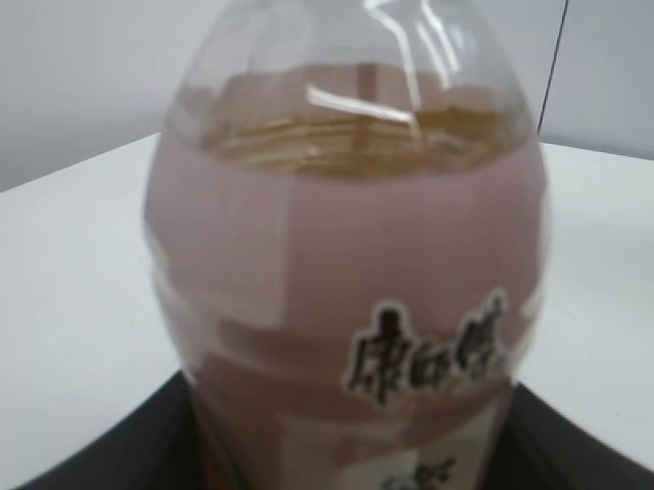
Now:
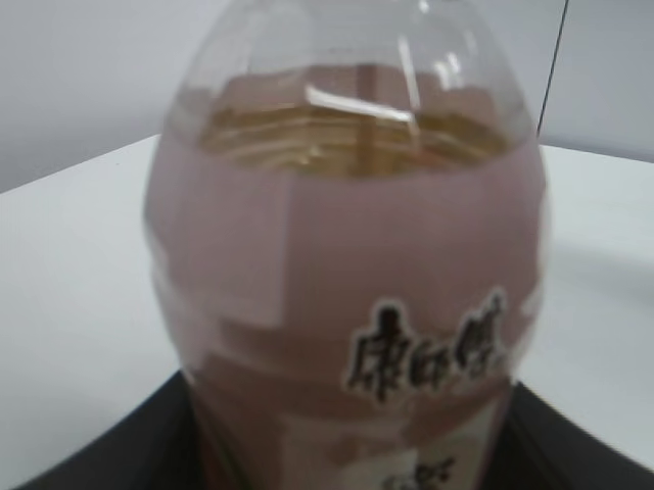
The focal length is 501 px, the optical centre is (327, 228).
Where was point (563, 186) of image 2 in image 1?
[563, 186]
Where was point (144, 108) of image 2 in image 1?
[143, 108]
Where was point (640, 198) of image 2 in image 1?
[640, 198]
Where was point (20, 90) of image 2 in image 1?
[19, 89]
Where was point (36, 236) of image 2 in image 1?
[35, 236]
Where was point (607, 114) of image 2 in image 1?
[607, 114]
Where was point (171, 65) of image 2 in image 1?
[170, 65]
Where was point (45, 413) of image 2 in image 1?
[44, 415]
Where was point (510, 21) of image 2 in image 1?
[510, 21]
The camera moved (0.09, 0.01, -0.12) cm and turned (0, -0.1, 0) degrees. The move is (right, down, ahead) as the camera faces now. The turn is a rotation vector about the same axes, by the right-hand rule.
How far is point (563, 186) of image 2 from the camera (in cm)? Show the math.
In image 1: (563, 186)
Lens distortion: small
Without the rotation = (563, 186) rotated by (0, 0.1, 0) degrees = (564, 186)
Shift in x = 564 − 563 = 1 px, too small to triangulate
Depth ≈ 43.6 cm
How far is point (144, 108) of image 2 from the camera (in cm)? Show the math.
In image 1: (143, 108)
Lens distortion: small
Without the rotation = (143, 108) rotated by (0, 0.1, 0) degrees = (144, 108)
Shift in x = 144 − 144 = 0 px, too small to triangulate
Depth ≈ 59.5 cm
